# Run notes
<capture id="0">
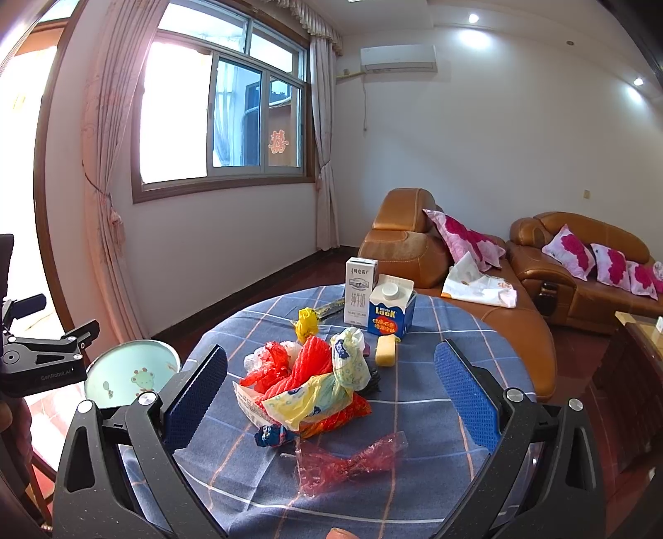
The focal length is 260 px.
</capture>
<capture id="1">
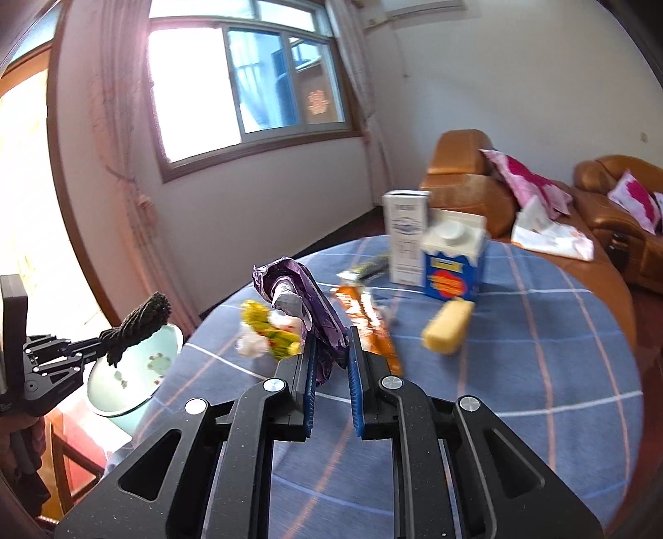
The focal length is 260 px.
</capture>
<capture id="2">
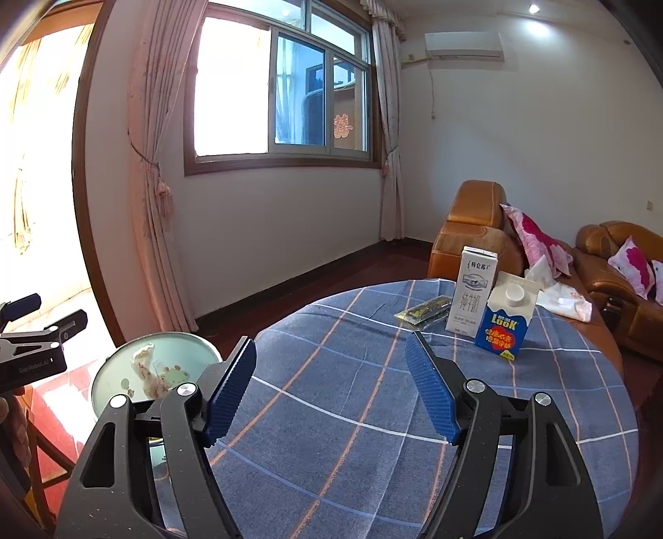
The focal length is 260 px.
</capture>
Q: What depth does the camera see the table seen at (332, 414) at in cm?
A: Close to 23.3 centimetres.
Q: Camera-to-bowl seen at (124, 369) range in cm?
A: That's 29.6 centimetres.
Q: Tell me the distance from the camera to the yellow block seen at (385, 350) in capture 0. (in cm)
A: Looks like 36.8 centimetres.
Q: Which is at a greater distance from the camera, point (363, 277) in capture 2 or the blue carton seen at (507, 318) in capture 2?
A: Point (363, 277) in capture 2 is the more distant one.
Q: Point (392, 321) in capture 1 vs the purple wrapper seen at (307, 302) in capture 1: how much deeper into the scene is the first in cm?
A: Roughly 19.0 centimetres farther from the camera.
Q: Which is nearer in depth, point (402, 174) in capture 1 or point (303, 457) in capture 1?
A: That would be point (303, 457) in capture 1.
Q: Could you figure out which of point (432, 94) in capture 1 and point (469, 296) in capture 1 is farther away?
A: It would be point (432, 94) in capture 1.
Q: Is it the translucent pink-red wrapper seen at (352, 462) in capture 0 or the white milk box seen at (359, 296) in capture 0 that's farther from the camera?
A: That's the white milk box.
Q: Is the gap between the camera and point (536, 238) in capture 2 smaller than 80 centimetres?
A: no
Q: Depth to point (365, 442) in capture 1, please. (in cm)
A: Its depth is about 17.0 centimetres.
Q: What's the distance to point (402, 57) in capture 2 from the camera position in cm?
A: It's about 194.5 centimetres away.
